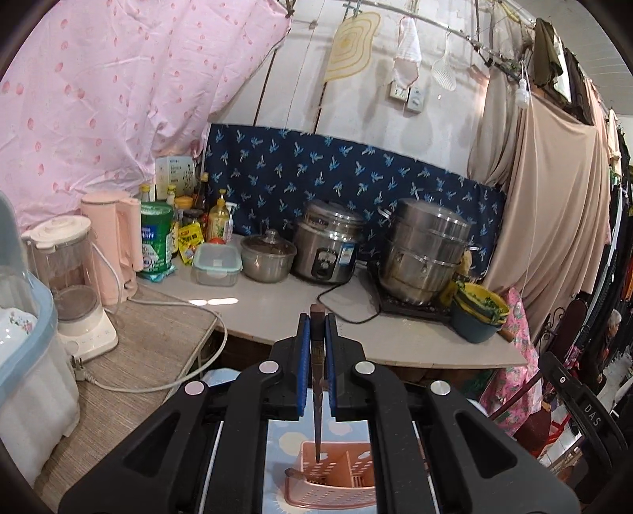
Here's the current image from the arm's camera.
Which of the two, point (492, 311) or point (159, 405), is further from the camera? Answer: point (492, 311)
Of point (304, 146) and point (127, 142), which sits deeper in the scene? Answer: point (304, 146)
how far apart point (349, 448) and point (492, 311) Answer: 63.4 cm
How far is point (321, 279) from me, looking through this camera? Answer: 81.5 cm
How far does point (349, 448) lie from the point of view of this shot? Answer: 22.8 cm
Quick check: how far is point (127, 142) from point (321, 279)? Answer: 75.4 cm
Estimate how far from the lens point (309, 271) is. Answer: 81.2 cm
